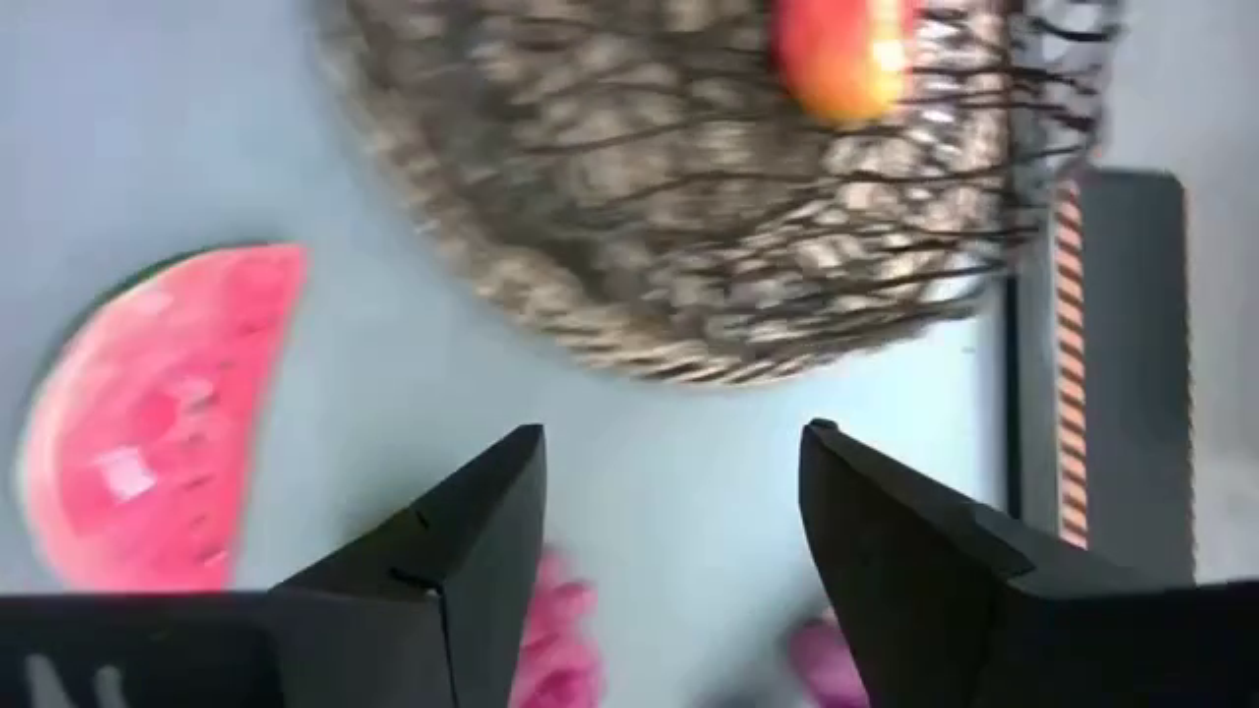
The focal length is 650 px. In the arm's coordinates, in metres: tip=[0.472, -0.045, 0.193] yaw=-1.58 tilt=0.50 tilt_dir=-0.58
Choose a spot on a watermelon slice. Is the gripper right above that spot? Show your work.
Watermelon slice: at (148, 425)
Spot straight below the gripper: (529, 413)
Offset right in the image ~ -0.137 m
Offset up in the image ~ -0.002 m
Image right, in the arm's axes = (cos(yaw), sin(yaw)) = (cos(-1.58), sin(-1.58)) = (-0.009, -1.000)
Image up, in the arm's axes = (-sin(yaw), cos(yaw)) = (1.000, -0.009)
Move = offset right * image right + offset up * image up = -0.137 * (-0.009, -1.000) + (-0.002) * (1.000, -0.009) = (-0.001, 0.137) m
Goal = tip + move = (0.472, -0.045) + (-0.001, 0.137) = (0.471, 0.092) m
Length of the move = sqrt((-0.001)**2 + 0.137**2) = 0.137 m
Lined up (within 0.02 m)? 0.137 >= 0.02, so no
